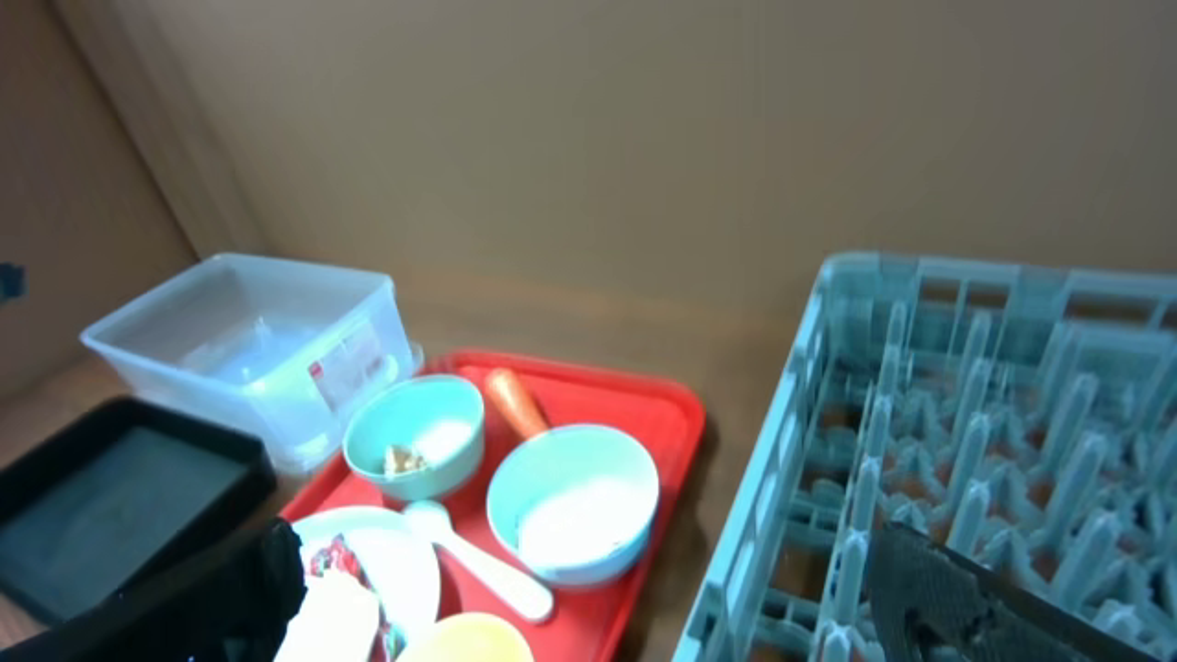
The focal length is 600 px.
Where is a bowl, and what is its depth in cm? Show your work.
Position in the image: (574, 484)
Edges: (488, 505), (655, 505)
Apparent size = 655 - 488 = 167 px
Actual size ≈ 11.7 cm
Distance from the camera = focal length · actual size / apparent size = 600 · 11.7 / 167 = 42.0 cm
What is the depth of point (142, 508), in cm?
54.0
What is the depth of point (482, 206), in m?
0.721
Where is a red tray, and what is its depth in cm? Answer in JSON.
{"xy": [644, 405], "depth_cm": 53.4}
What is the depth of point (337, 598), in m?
0.393
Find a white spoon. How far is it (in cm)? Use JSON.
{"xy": [512, 585], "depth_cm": 40.4}
